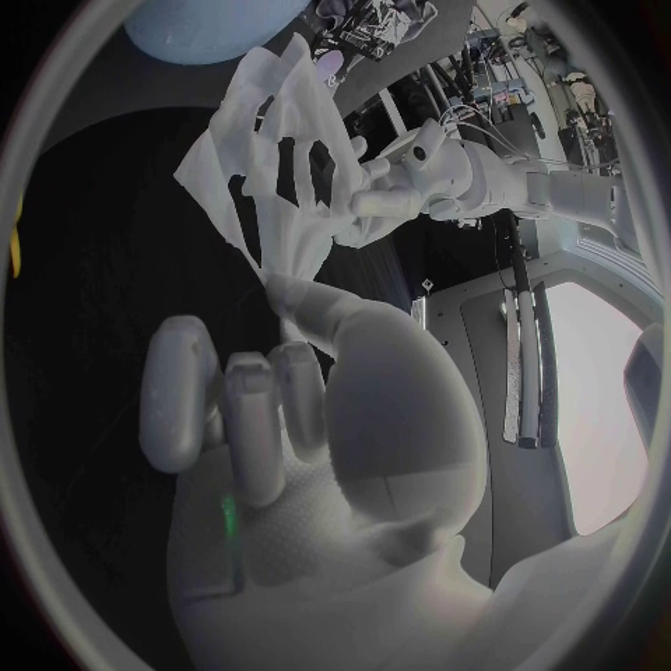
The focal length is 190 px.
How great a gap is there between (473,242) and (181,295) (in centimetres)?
324.7

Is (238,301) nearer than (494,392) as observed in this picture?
Yes

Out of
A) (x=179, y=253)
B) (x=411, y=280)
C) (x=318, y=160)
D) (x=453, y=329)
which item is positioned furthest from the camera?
(x=411, y=280)

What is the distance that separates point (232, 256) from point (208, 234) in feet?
0.335

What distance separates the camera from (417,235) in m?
2.498

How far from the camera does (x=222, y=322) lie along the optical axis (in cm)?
52.5

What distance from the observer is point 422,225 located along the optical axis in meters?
2.393

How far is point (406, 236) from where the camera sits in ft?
8.420

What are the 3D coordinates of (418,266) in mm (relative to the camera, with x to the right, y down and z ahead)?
(1406, -874, 2721)

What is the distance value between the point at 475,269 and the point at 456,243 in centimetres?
47.4

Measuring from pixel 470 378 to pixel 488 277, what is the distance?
1749mm

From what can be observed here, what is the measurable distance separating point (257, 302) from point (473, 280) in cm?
318.4

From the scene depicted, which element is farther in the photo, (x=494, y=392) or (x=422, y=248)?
(x=422, y=248)

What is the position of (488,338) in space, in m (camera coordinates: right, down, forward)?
(1.693, 0.035, 1.588)

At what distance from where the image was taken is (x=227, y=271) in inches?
21.58

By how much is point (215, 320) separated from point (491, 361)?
2102mm

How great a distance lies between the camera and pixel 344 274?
113.5 cm

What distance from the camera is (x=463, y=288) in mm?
2463

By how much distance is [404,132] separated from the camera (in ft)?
3.543

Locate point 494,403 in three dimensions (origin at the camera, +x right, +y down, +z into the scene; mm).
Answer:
(1326, 444, 1138)

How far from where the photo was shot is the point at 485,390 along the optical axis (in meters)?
1.258

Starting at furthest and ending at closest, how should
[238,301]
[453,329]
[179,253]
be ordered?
[453,329] > [238,301] > [179,253]

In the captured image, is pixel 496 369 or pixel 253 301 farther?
pixel 496 369
